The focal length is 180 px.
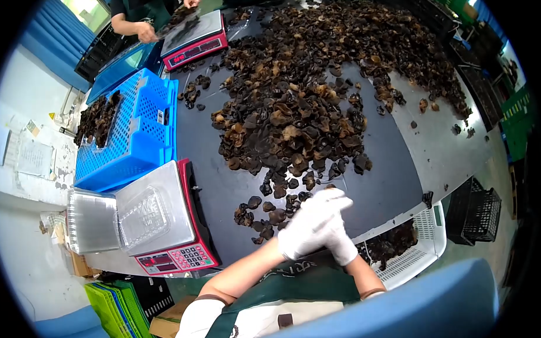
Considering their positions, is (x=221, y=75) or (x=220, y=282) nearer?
(x=220, y=282)

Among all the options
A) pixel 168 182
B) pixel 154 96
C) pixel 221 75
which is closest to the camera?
pixel 168 182

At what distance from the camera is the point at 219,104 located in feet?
1.885

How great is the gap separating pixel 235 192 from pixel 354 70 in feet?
1.914

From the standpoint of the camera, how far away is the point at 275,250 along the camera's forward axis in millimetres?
294

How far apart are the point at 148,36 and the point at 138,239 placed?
0.770 metres

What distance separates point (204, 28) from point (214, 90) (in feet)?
1.061

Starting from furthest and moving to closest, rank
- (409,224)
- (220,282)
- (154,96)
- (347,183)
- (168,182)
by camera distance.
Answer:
(409,224) → (154,96) → (347,183) → (168,182) → (220,282)

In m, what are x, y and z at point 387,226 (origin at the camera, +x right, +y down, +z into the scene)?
(0.339, 0.165, 0.422)

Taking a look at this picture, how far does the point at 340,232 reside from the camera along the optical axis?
0.357 metres

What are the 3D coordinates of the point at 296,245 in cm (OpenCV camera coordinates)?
(4.3, 12.7, 27.9)

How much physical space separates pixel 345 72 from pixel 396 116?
234 mm

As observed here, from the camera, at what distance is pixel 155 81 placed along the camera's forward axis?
50.0 centimetres

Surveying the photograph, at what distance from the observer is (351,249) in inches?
13.30

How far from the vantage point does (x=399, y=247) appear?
30.71 inches

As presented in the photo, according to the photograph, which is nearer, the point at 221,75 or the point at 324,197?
the point at 324,197

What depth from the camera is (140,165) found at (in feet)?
1.539

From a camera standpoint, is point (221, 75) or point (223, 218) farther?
point (221, 75)

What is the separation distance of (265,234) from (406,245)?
93.5 centimetres

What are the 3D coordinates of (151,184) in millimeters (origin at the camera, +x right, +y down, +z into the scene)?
(-329, 43, 418)

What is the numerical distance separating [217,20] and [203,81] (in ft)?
1.043

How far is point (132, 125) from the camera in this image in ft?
1.344

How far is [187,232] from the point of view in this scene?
1.258 ft
